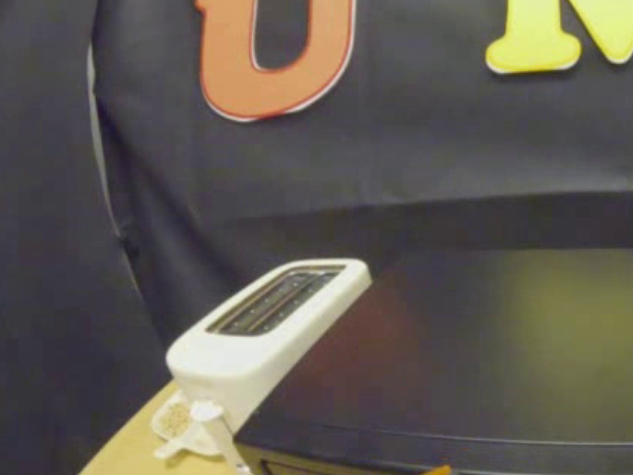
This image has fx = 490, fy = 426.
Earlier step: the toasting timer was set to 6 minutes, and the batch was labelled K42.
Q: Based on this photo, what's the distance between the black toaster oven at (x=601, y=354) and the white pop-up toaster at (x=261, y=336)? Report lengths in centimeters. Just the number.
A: 25.2
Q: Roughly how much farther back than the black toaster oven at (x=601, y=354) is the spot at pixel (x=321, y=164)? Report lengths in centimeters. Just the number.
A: 51.4
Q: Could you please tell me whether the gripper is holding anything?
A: The gripper doesn't appear to be holding anything in view.
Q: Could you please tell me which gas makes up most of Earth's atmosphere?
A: Nitrogen makes up most of Earth's atmosphere.
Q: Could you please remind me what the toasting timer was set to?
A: 6 minutes
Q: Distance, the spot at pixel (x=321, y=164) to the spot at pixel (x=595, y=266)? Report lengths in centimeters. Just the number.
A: 47.9
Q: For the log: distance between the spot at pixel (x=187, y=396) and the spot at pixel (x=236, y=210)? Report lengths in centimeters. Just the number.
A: 46.9
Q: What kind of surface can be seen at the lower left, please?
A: A light wood-coloured tabletop.
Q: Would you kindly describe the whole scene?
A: A white toaster stands beside a large black box-shaped appliance, with a small white dish of pale bits next to it on a light tabletop. Behind them hangs dark fabric decorated with large orange and yellow letters.
